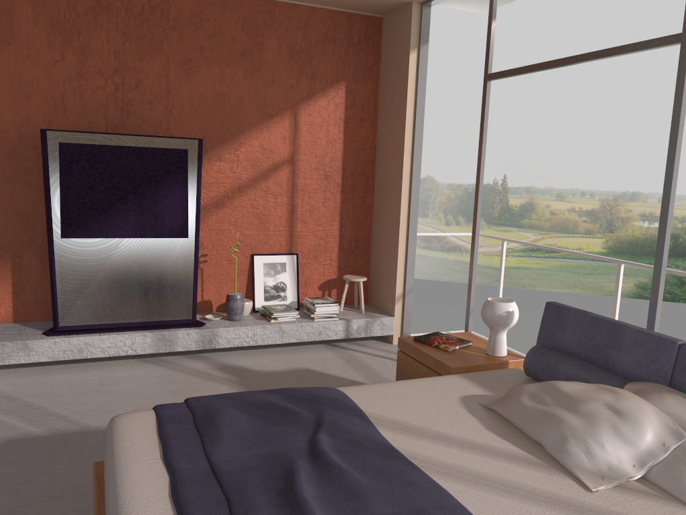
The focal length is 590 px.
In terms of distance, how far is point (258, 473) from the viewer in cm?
204

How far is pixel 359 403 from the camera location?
278cm

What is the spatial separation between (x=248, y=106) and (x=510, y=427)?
390 centimetres

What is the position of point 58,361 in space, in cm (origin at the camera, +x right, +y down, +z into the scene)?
(-233, 85, 486)

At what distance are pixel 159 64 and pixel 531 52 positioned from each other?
18444mm

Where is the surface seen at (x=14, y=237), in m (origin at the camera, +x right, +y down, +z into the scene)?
(-2.68, -0.17, 4.85)

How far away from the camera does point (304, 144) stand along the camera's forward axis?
18.7 feet

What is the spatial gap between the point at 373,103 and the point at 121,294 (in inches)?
118

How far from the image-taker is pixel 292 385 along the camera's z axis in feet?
14.9

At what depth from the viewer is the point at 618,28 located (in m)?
19.8

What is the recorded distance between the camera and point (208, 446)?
224 centimetres

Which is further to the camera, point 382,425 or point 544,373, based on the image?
point 544,373

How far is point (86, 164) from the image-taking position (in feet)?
15.1

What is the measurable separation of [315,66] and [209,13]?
106 centimetres

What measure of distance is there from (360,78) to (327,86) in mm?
361

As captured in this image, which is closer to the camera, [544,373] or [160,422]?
[160,422]

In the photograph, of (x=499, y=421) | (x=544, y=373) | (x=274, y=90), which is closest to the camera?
(x=499, y=421)

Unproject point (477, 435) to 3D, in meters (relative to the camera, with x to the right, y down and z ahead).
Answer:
(0.56, 0.75, 2.49)

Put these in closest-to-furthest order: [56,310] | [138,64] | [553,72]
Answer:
[56,310]
[138,64]
[553,72]

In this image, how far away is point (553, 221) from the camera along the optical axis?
2119cm

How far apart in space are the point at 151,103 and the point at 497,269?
18.5m

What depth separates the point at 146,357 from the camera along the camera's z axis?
5042mm

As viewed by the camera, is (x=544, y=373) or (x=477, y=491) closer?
(x=477, y=491)
